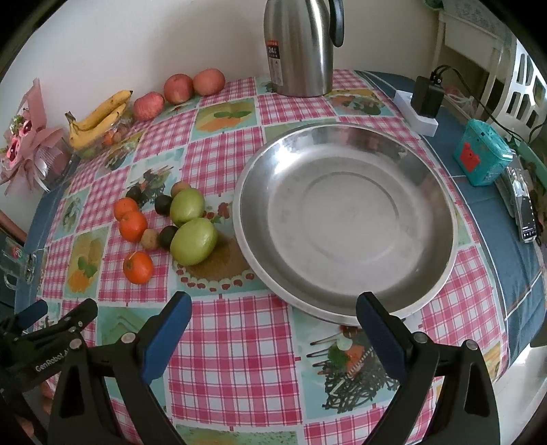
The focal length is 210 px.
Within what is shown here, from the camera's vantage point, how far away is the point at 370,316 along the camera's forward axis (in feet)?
0.29

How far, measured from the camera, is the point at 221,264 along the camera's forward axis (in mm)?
202

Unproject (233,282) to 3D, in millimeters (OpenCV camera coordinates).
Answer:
(-37, 44, 191)

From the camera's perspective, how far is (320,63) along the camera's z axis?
0.27 metres

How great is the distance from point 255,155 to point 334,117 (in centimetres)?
16.6

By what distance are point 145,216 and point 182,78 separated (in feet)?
1.15

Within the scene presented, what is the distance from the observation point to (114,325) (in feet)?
0.58

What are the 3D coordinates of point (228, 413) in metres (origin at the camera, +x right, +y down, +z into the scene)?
(-0.038, 0.155, 0.131)

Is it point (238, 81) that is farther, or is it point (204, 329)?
point (238, 81)

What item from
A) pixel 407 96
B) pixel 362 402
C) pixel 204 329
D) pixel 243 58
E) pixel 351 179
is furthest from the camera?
pixel 243 58

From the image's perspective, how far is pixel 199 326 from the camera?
175 millimetres

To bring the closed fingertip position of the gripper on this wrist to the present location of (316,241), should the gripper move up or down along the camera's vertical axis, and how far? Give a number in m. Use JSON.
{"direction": "up", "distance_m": 0.031}

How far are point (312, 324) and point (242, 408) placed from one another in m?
0.10

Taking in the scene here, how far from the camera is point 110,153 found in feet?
1.13

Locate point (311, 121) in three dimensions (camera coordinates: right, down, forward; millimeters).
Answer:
(60, -175, 283)

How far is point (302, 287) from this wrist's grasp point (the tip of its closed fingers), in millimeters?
49

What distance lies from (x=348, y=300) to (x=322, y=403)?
94 mm

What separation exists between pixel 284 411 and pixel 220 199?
0.23m

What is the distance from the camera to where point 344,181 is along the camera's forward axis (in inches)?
8.99

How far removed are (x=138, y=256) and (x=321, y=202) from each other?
20.4cm

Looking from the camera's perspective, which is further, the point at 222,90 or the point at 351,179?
the point at 222,90

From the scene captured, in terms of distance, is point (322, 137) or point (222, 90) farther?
point (222, 90)

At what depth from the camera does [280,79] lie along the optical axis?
31.0 centimetres

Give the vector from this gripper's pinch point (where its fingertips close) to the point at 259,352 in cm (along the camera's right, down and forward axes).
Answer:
(-1.2, 6.2, 2.9)

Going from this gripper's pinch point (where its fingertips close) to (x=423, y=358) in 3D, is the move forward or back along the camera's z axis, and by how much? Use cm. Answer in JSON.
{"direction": "back", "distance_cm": 7.9}

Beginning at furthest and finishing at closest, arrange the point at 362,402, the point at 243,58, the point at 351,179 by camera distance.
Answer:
the point at 243,58
the point at 351,179
the point at 362,402

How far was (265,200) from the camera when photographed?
0.727 feet
